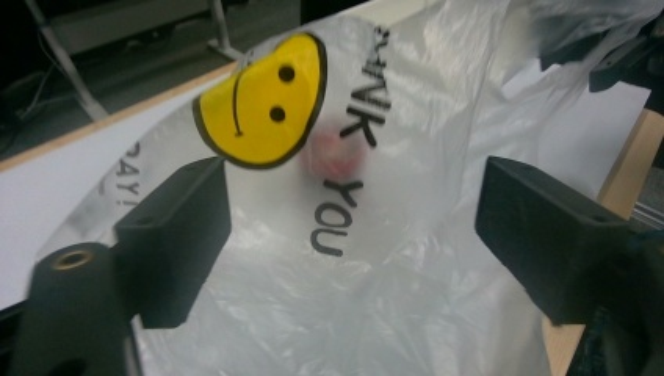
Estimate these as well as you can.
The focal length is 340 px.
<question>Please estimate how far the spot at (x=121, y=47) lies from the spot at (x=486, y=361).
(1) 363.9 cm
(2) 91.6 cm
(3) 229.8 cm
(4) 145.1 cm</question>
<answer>3</answer>
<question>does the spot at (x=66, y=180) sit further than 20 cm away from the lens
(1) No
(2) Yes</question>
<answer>2</answer>
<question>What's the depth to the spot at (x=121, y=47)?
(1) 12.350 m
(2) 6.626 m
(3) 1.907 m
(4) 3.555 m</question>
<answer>3</answer>
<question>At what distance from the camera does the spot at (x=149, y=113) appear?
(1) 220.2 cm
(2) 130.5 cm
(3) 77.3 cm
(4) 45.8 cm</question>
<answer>4</answer>
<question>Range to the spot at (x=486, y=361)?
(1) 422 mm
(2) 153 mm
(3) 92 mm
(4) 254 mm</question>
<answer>4</answer>
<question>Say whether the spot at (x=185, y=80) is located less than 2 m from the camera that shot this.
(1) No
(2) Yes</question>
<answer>2</answer>
